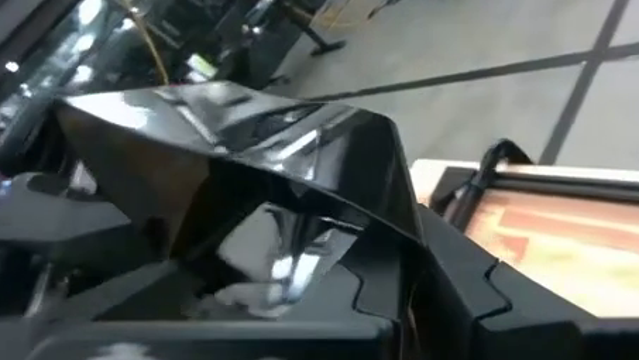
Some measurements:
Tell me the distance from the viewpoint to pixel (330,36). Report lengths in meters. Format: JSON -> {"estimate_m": 5.29}
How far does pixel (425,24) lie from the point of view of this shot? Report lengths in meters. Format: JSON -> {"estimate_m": 3.48}
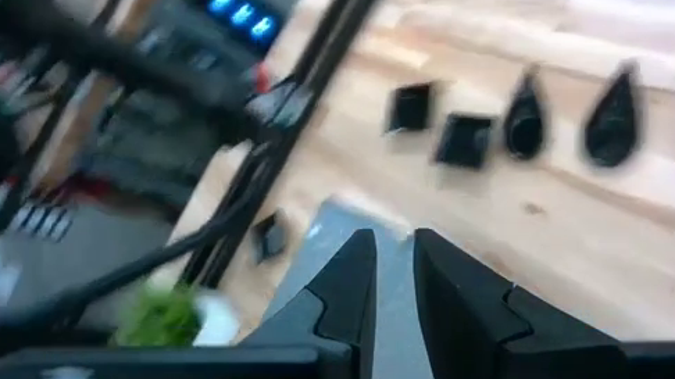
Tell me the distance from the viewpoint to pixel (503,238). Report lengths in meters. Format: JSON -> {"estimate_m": 0.44}
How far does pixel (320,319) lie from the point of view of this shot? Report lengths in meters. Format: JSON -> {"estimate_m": 0.06}
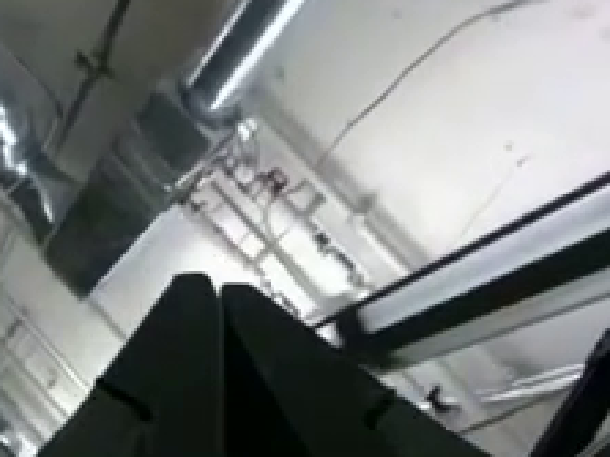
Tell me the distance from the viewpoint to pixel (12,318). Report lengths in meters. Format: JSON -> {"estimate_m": 4.83}
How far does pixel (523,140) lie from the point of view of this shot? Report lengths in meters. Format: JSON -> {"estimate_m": 2.42}
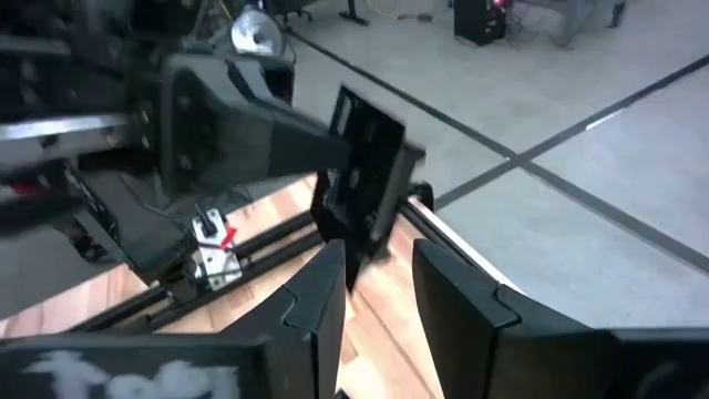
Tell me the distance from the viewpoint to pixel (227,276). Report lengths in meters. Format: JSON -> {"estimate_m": 0.57}
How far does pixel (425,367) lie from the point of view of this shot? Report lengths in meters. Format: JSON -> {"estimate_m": 0.43}
